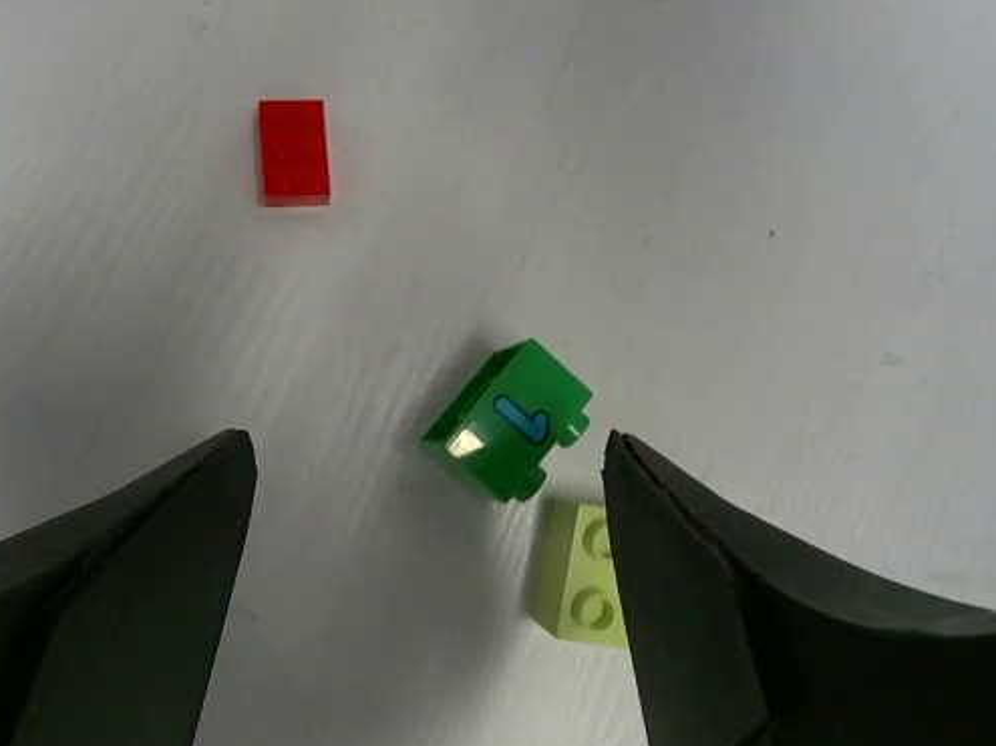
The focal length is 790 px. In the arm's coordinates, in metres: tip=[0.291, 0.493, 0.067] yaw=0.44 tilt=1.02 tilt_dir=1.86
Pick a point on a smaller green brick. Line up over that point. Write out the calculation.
Smaller green brick: at (574, 602)
Spot straight below the gripper: (390, 451)
Offset right in the picture ≈ 0.041 m
Offset up in the picture ≈ -0.035 m
Picture right, in the arm's axes = (cos(yaw), sin(yaw)) = (cos(0.44), sin(0.44)) = (0.905, 0.426)
Picture up, in the arm's axes = (-sin(yaw), cos(yaw)) = (-0.426, 0.905)
Move = offset right × picture right + offset up × picture up = 0.041 × (0.905, 0.426) + (-0.035) × (-0.426, 0.905) = (0.052, -0.014) m
Goal = tip + move = (0.291, 0.493) + (0.052, -0.014) = (0.343, 0.479) m
Distance to move = √(0.052² + (-0.014)²) = 0.054 m
Lined up already (within 0.02 m)? 0.054 ≥ 0.02, so no
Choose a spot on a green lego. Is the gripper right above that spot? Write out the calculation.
Green lego: at (522, 407)
Spot straight below the gripper: (390, 451)
Offset right in the picture ≈ 0.024 m
Offset up in the picture ≈ 0.010 m
Picture right, in the arm's axes = (cos(yaw), sin(yaw)) = (cos(0.44), sin(0.44)) = (0.905, 0.426)
Picture up, in the arm's axes = (-sin(yaw), cos(yaw)) = (-0.426, 0.905)
Move = offset right × picture right + offset up × picture up = 0.024 × (0.905, 0.426) + 0.010 × (-0.426, 0.905) = (0.017, 0.019) m
Goal = tip + move = (0.291, 0.493) + (0.017, 0.019) = (0.308, 0.512) m
Distance to move = √(0.017² + 0.019²) = 0.025 m
Lined up (within 0.02 m)? 0.025 ≥ 0.02, so no
